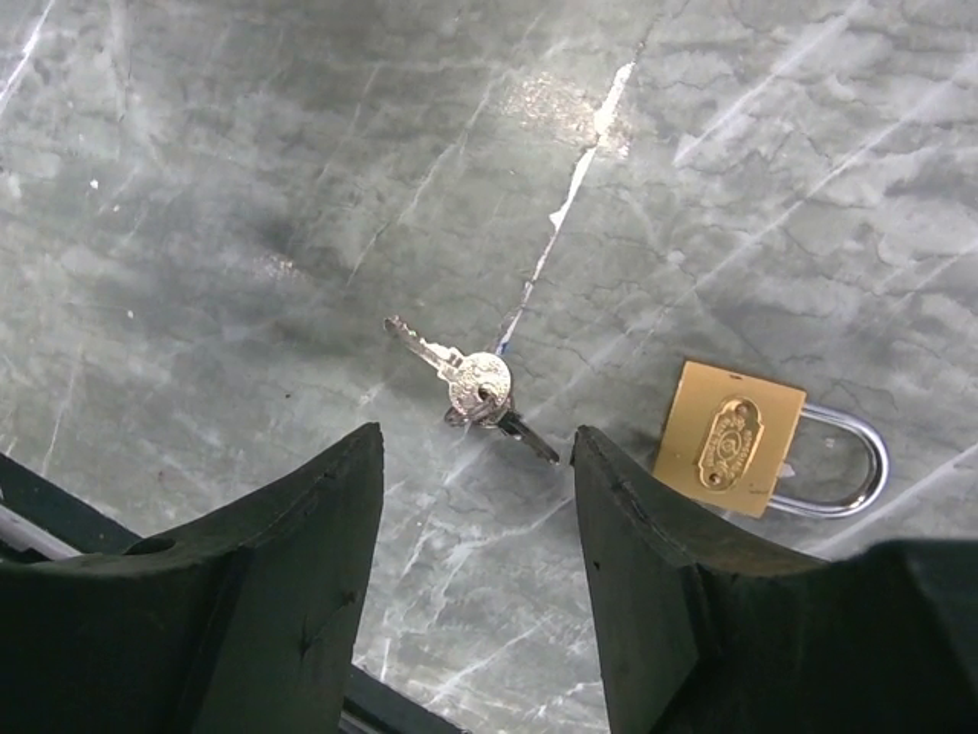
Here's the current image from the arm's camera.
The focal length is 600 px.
Operator: Suppose the brass padlock gets towed away from the small metal key at (480,381). Which side of the brass padlock is at the front, right or left?
A) left B) right
Robot: B
Operator: To make the brass padlock bump the small metal key at (480,381) by a sideways shove, should the shove go leftward or rightward, as the camera sees it?
A) rightward B) leftward
Robot: B
